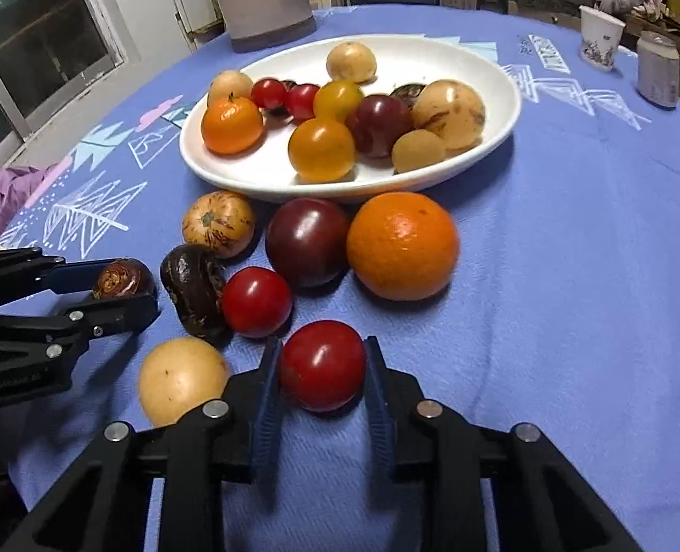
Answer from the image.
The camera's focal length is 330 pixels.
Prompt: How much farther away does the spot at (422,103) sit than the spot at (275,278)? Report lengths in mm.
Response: 33 mm

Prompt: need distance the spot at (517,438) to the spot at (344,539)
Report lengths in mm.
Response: 74 mm

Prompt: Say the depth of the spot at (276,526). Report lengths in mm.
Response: 97 mm

